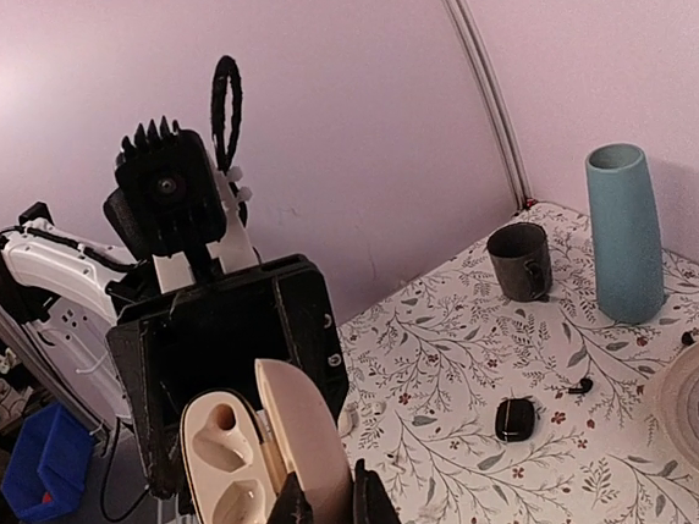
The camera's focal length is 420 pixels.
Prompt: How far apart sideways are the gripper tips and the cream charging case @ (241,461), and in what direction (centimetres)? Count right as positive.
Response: -2.4

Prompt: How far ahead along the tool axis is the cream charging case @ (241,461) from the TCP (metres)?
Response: 0.009

